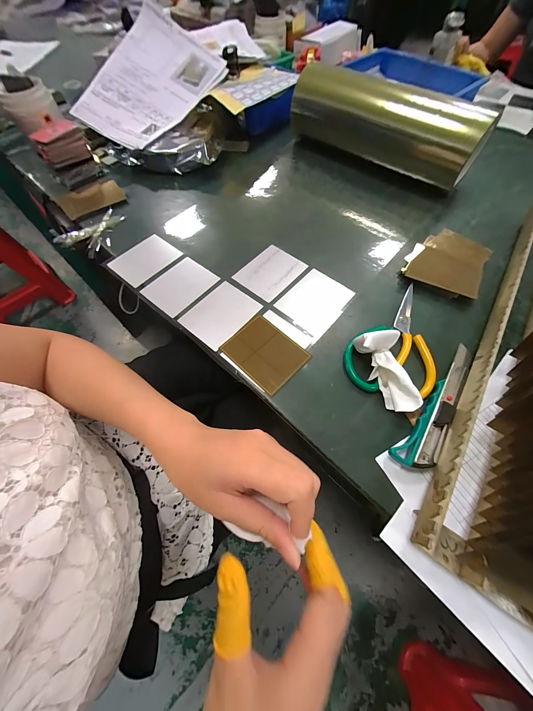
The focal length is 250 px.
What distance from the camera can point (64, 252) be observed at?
0.792 m

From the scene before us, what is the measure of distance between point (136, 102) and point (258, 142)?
0.882 feet

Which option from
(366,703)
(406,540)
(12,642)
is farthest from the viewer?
(366,703)

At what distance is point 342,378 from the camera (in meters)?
0.319

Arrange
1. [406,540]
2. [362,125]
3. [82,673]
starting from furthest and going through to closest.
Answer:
[362,125] → [406,540] → [82,673]

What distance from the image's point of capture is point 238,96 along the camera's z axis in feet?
1.749

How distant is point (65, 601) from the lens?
161 millimetres

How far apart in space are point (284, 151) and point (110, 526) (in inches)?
28.57

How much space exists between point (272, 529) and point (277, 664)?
0.070m

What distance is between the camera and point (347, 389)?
314 millimetres

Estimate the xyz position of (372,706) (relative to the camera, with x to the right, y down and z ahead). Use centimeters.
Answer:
(28.3, 93.5, 67.3)

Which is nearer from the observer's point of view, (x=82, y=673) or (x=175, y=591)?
(x=82, y=673)

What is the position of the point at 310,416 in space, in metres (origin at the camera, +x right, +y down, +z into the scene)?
(0.052, 0.072, 0.299)

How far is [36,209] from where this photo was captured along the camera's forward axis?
64.5 cm

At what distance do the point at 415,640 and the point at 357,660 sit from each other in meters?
0.187

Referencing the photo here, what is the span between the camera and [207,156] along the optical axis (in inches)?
20.33

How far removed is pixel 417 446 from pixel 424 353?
124mm

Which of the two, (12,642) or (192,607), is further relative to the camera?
(192,607)

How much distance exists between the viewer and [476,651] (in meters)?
0.722

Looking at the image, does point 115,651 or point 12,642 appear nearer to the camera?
point 12,642

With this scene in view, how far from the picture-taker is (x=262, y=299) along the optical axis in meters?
0.376

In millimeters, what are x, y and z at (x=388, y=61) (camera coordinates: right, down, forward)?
(329, -795, 683)

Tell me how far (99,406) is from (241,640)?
212 mm
